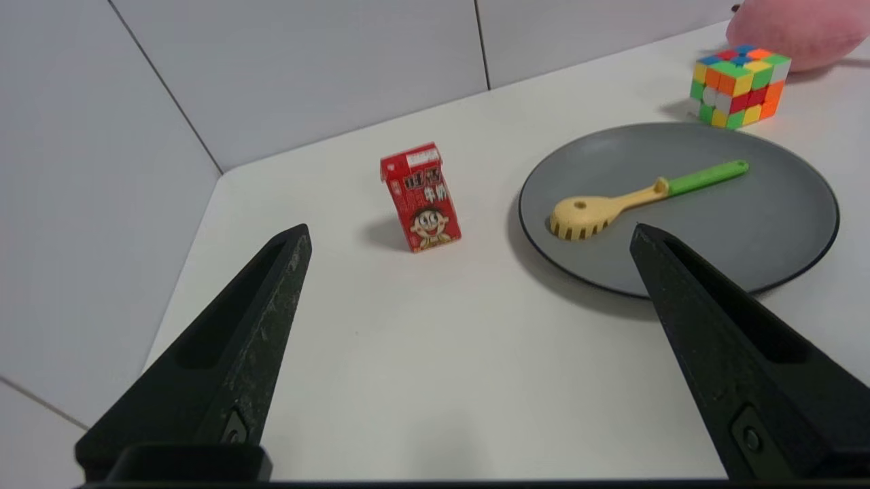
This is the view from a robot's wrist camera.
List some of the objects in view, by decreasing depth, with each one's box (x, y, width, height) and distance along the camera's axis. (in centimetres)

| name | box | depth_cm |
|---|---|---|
| colorful puzzle cube | [690, 45, 101, 84] | 39.5 |
| red milk carton | [381, 143, 80, 110] | 35.7 |
| yellow green pasta spoon | [549, 160, 200, 80] | 34.6 |
| gray round plate | [519, 123, 320, 174] | 31.9 |

